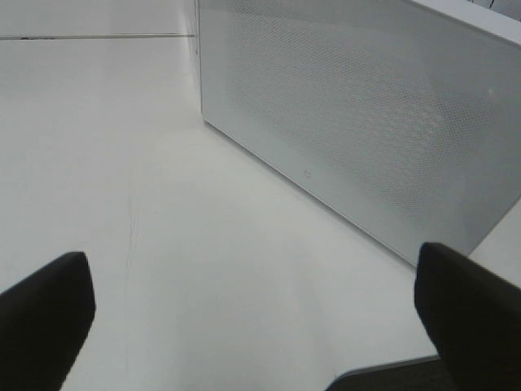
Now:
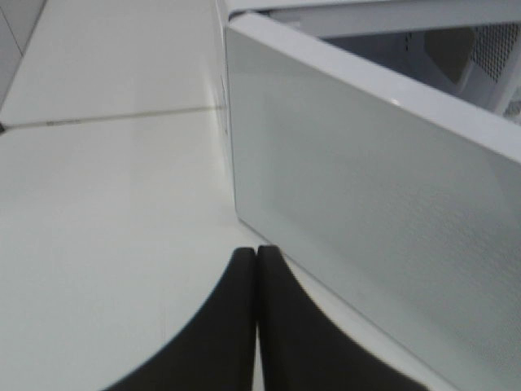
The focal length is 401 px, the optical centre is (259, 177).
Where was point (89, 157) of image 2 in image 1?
[62, 68]
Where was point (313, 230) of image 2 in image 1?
[267, 114]
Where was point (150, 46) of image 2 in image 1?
out of view
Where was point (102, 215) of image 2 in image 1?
[75, 114]
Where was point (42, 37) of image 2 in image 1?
out of view
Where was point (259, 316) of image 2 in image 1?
on the gripper
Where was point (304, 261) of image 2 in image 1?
[260, 152]
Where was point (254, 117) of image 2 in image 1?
[218, 3]
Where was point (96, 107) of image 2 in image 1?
[70, 28]
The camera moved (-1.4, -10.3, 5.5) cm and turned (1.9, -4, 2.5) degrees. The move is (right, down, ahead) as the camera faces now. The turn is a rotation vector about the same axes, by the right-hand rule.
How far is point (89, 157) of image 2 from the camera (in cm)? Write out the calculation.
Same point in image 1: (62, 68)
Lens distortion: small
Without the rotation = (62, 68) rotated by (-1.9, 4, -2.5) degrees = (93, 93)
Parallax in y = 93 - 157 = -64 px
Pixels from centre = 93 - 177 = -84 px
Depth = (focal length * move down - pixels from centre * move ahead) / parallax = (401 * (-10.3) - (-84) * 5.5) / (-64) = (-4130.3 - (-462)) / (-64) = -3668.3 / (-64) = 57.3 cm
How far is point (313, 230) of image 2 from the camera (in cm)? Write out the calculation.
Same point in image 1: (267, 114)
Lens distortion: small
Without the rotation = (267, 114) rotated by (-1.9, 4, -2.5) degrees = (293, 126)
Parallax in y = 126 - 230 = -104 px
Pixels from centre = 126 - 177 = -51 px
Depth = (focal length * move down - pixels from centre * move ahead) / parallax = (401 * (-10.3) - (-51) * 5.5) / (-104) = (-4130.3 - (-280.5)) / (-104) = -3849.8 / (-104) = 37.0 cm
